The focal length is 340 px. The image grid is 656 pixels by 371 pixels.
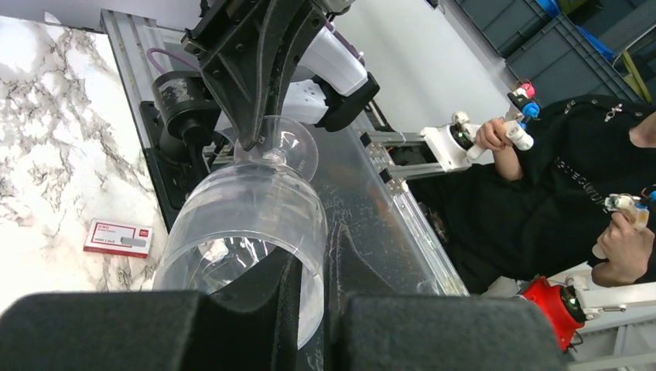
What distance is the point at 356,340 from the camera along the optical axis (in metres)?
0.031

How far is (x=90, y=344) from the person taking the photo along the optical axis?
0.030 m

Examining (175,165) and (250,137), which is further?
(175,165)

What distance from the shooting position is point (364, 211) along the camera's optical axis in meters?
0.722

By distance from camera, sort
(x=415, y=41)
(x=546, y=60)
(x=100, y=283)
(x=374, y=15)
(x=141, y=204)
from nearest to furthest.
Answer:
(x=100, y=283)
(x=141, y=204)
(x=546, y=60)
(x=415, y=41)
(x=374, y=15)

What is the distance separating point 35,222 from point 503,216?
110.8 centimetres

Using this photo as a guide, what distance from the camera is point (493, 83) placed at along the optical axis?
2013 mm

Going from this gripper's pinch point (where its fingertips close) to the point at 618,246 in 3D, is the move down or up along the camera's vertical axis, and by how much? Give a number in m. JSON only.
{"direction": "down", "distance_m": 0.113}

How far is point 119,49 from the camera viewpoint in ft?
1.888

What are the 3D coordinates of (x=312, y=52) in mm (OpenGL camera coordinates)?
(-26, 191, -469)

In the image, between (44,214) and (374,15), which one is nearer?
(44,214)

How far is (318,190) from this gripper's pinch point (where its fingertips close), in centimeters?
52.6

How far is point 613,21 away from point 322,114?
2.013 m

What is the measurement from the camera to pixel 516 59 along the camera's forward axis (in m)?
1.899

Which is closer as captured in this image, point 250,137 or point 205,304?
point 205,304

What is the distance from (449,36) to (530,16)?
470mm

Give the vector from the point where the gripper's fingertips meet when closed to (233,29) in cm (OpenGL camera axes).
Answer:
(-6.7, 14.0, -10.3)

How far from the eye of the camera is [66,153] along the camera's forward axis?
1.438 feet

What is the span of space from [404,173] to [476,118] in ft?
4.939

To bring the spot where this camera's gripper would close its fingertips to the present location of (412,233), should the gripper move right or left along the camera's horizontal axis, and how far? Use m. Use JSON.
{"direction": "right", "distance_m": 0.196}

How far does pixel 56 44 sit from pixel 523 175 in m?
1.201

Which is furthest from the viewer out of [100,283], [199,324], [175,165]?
[175,165]

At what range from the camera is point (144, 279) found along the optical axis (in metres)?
0.413

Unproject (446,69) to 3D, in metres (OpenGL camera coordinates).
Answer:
(0.759, 0.786, -2.193)

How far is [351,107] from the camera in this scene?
23.61 inches

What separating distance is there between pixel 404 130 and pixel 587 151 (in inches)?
59.10

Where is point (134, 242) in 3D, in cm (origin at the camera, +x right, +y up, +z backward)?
(-24.6, -6.6, -41.6)
